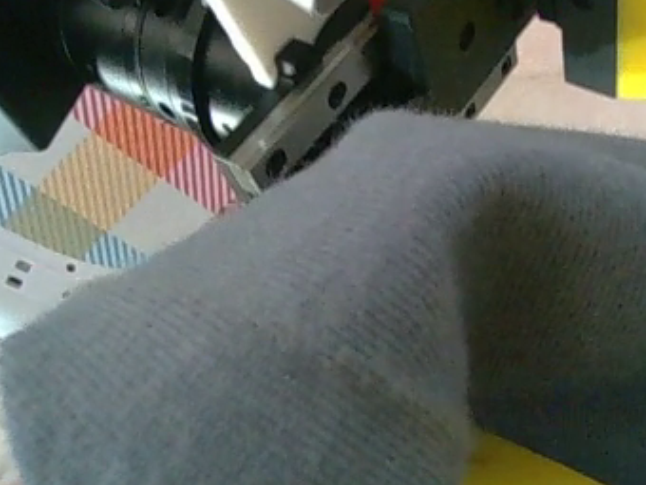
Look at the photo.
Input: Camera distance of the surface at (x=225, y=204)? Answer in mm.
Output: 811 millimetres.
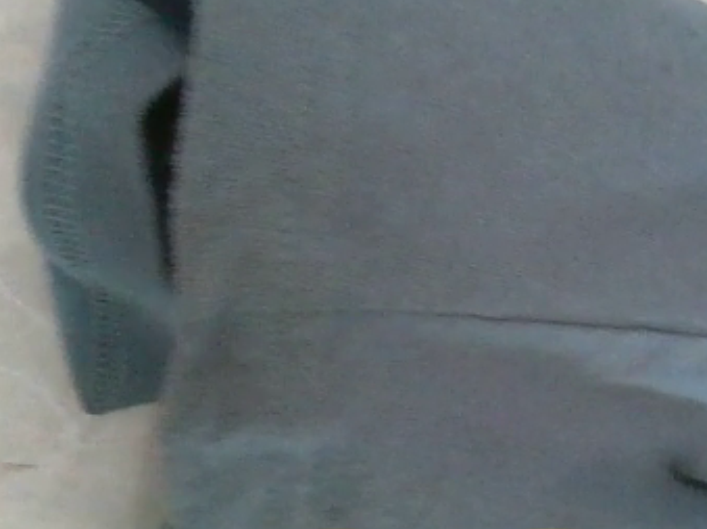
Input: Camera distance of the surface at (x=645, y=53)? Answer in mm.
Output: 174 millimetres.
